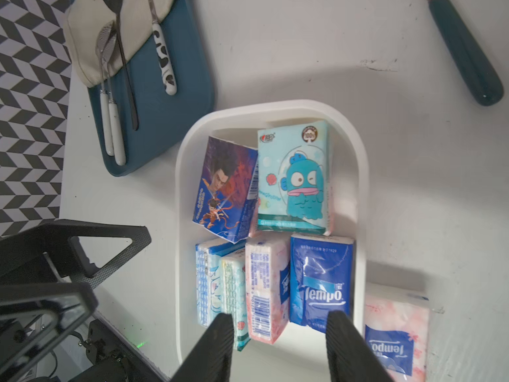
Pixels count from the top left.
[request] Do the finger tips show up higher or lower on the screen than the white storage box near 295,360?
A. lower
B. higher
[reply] B. higher
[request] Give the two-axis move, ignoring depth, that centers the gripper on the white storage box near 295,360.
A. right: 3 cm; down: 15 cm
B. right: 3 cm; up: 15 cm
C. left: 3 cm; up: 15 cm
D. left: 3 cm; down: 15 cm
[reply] A. right: 3 cm; down: 15 cm
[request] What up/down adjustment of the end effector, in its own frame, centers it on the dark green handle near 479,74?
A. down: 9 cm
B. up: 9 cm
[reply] B. up: 9 cm
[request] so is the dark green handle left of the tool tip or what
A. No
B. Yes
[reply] A. No
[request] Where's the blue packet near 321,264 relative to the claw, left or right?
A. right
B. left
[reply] A. right
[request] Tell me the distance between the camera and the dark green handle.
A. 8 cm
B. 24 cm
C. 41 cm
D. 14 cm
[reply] D. 14 cm
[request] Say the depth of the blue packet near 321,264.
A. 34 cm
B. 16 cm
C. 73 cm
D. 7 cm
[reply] B. 16 cm
